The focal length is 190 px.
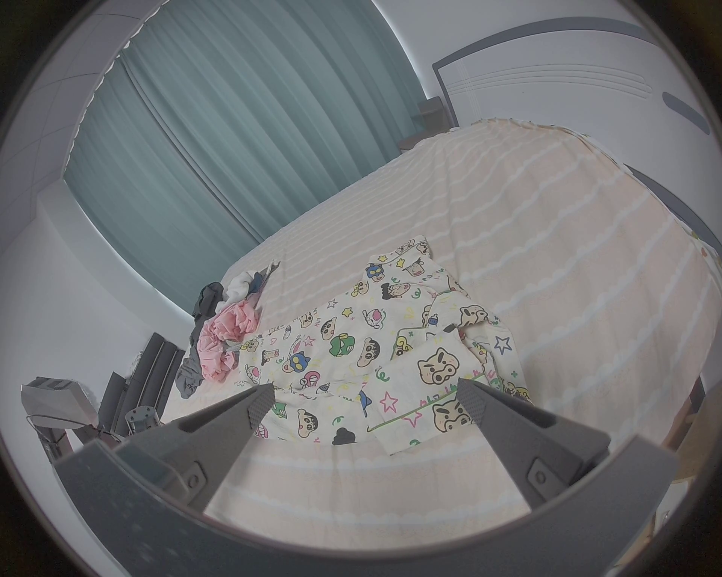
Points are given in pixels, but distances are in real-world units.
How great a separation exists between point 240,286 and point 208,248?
4.607ft

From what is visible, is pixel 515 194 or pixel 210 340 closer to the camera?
pixel 515 194

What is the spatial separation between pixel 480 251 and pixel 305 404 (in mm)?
414

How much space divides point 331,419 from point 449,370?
187 mm

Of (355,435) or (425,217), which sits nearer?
(355,435)

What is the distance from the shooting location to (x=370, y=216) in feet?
2.22

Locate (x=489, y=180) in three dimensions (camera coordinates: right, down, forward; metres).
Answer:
(0.322, -0.268, 0.390)

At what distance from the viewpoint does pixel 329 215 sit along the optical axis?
3.023ft

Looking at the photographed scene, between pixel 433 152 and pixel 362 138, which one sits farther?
pixel 362 138

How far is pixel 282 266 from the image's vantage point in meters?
0.79

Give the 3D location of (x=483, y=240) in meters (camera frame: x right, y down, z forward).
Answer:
(0.243, -0.095, 0.338)

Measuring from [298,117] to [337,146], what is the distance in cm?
35.2

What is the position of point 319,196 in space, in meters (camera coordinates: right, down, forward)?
(-0.319, -0.725, 1.431)

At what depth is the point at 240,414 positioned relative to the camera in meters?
0.06

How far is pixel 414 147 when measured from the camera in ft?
3.20

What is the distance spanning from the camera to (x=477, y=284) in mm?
297

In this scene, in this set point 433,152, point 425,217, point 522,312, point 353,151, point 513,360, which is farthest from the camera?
point 353,151

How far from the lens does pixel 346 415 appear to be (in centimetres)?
25.5

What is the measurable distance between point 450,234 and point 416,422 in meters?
0.37

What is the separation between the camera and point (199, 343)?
510 mm

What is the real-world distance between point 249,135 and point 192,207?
0.80 metres

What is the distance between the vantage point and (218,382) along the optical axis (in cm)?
49.1

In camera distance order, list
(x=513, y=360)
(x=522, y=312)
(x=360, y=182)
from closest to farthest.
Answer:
(x=513, y=360), (x=522, y=312), (x=360, y=182)
